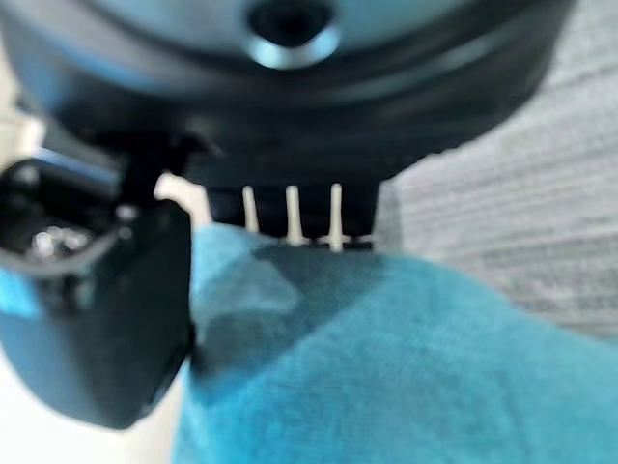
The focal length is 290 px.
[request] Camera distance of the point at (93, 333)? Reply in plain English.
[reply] Measured from the camera, the point at (93, 333) is 6.6 cm away.
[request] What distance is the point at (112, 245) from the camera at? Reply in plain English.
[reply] From where the picture was taken, the point at (112, 245) is about 5.9 cm away.
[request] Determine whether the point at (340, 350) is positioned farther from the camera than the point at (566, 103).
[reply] Nope
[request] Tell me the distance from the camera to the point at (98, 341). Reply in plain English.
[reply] From the lens, the point at (98, 341) is about 6.7 cm away.
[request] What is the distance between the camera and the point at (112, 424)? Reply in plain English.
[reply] The point at (112, 424) sits 8.7 cm from the camera.
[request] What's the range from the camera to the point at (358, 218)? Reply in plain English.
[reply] The point at (358, 218) is at a depth of 12.0 cm.
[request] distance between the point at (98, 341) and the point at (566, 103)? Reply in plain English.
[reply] The segment joining the point at (98, 341) and the point at (566, 103) has a length of 50.6 cm.
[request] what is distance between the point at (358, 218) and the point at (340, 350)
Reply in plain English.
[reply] A straight line from the point at (358, 218) to the point at (340, 350) would be 5.2 cm long.
